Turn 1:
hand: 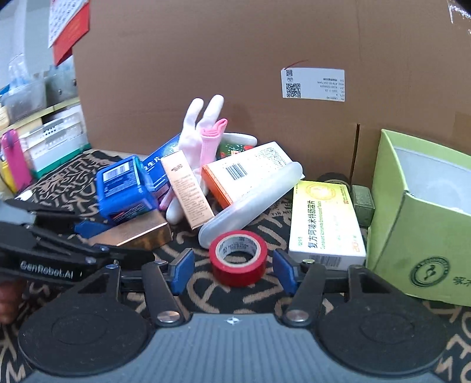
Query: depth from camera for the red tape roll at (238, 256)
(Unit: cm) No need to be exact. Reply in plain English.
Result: Seen from the camera, the red tape roll at (238, 256) lies at a depth of 18 cm.
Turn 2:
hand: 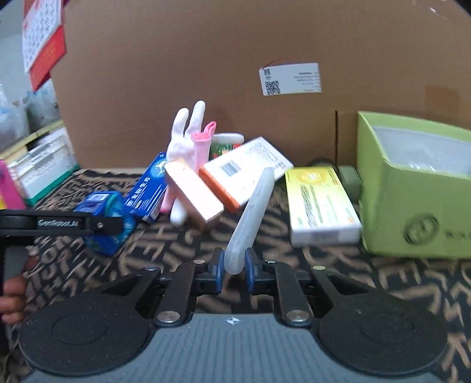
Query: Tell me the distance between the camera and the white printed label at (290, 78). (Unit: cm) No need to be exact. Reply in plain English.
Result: Seen from the camera, the white printed label at (290, 78) lies at a depth of 25 cm.
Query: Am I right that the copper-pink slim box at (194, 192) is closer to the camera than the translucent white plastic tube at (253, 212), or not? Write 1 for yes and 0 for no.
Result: 0
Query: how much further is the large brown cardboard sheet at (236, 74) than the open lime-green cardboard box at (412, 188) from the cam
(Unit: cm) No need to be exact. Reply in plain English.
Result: The large brown cardboard sheet at (236, 74) is farther from the camera than the open lime-green cardboard box at (412, 188) by 15 cm.
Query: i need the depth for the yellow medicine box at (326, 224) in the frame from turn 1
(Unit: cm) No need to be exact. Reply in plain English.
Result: The yellow medicine box at (326, 224) in the frame from turn 1 appears at a camera distance of 18 cm.
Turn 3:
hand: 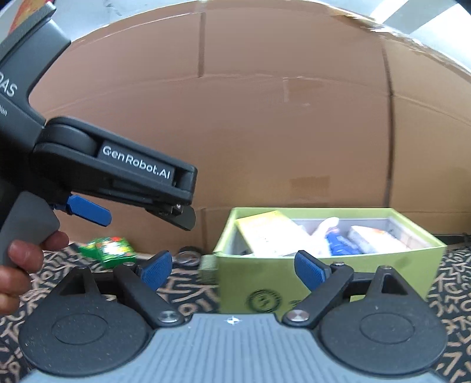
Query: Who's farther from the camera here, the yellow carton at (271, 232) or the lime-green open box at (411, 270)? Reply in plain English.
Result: Seen from the camera, of the yellow carton at (271, 232) and the lime-green open box at (411, 270) the further one is the yellow carton.
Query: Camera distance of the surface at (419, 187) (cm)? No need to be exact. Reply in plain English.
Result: Measured from the camera, the surface at (419, 187) is 30 cm away.
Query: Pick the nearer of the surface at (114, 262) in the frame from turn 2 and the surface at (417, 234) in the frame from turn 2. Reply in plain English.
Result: Depth-wise, of the surface at (114, 262) in the frame from turn 2 and the surface at (417, 234) in the frame from turn 2, the nearer is the surface at (417, 234) in the frame from turn 2.
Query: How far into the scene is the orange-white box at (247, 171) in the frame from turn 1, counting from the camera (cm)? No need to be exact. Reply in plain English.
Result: In camera coordinates, the orange-white box at (247, 171) in the frame from turn 1 has a depth of 25 cm.
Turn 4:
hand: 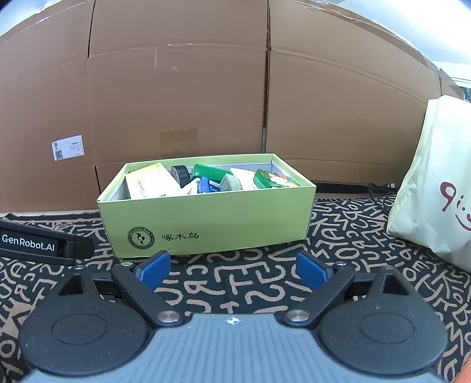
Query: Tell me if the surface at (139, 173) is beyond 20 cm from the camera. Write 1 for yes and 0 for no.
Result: 1
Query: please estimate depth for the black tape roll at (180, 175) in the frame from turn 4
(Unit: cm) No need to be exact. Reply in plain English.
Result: The distance between the camera and the black tape roll at (180, 175) in the frame from turn 4 comes out to 38 cm.
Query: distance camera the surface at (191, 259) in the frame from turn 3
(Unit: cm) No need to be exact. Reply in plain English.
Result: The surface at (191, 259) in the frame from turn 3 lies at roughly 34 cm from the camera.
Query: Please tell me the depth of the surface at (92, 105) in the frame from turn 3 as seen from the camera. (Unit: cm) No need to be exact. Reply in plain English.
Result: Relative to the camera, the surface at (92, 105) in the frame from turn 3 sits at a depth of 32 cm.
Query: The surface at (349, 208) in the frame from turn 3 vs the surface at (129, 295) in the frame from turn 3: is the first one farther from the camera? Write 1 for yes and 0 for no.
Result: 1
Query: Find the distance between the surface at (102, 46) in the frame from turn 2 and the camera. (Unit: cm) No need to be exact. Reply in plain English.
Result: The camera sees the surface at (102, 46) in the frame from turn 2 at a depth of 29 cm.
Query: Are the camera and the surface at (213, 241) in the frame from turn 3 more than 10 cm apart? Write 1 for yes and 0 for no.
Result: 1
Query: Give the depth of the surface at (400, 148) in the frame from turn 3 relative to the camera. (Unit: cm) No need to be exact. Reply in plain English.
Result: The camera is separated from the surface at (400, 148) in the frame from turn 3 by 29 cm.
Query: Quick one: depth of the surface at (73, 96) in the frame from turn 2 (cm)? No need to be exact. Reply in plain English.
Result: The camera sees the surface at (73, 96) in the frame from turn 2 at a depth of 39 cm.
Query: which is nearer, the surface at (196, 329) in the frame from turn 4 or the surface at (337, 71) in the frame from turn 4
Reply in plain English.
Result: Depth-wise, of the surface at (196, 329) in the frame from turn 4 and the surface at (337, 71) in the frame from turn 4, the nearer is the surface at (196, 329) in the frame from turn 4.
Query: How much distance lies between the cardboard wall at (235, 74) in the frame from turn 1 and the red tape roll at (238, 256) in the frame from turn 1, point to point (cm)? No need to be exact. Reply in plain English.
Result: From the cardboard wall at (235, 74) in the frame from turn 1 to the red tape roll at (238, 256) in the frame from turn 1 it is 23 cm.
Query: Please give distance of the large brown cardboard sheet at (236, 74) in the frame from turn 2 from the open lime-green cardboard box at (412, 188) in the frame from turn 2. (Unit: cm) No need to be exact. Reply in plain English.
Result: The distance of the large brown cardboard sheet at (236, 74) in the frame from turn 2 from the open lime-green cardboard box at (412, 188) in the frame from turn 2 is about 26 cm.
